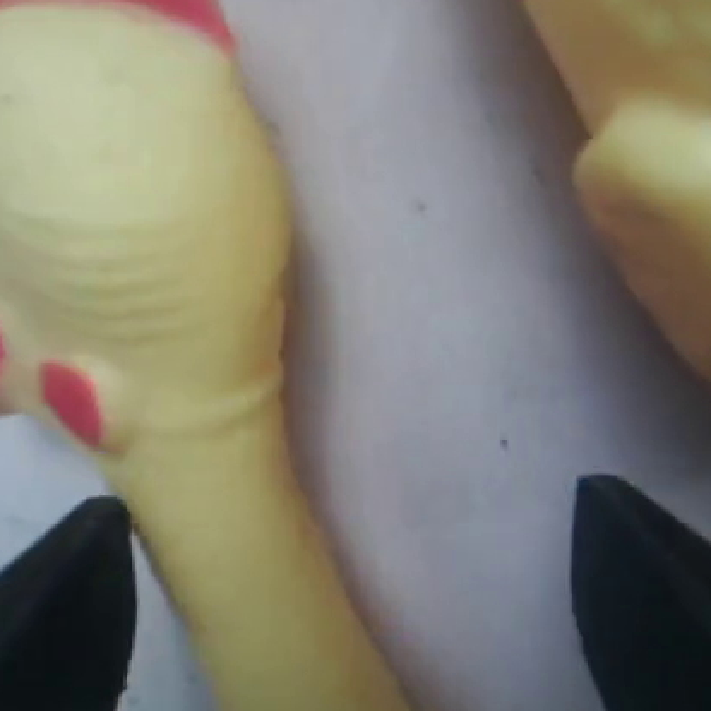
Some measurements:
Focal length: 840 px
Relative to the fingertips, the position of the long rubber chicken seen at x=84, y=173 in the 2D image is higher.
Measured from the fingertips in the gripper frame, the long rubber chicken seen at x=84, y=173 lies 3 cm to the left, 6 cm up and 0 cm back.
